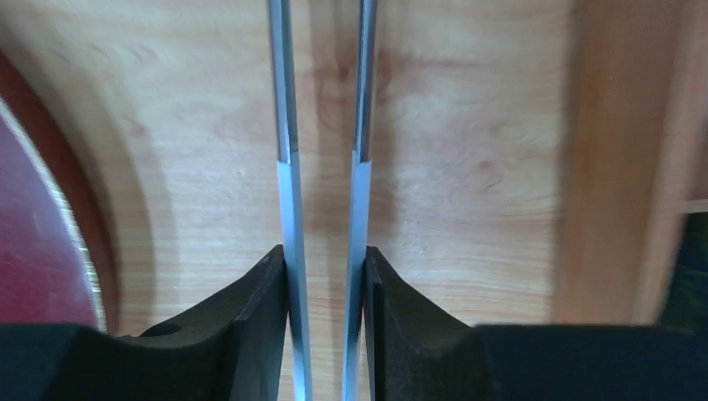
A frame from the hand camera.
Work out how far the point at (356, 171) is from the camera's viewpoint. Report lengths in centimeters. Roughly 14.8 cm.
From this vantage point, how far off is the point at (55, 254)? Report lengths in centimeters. Close to 17.1 cm.
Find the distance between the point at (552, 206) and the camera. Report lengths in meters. Somewhere near 0.166 m.
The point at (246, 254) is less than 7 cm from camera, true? No.
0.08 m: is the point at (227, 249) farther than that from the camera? Yes.
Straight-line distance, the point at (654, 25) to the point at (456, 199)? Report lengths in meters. They're about 0.082 m apart.
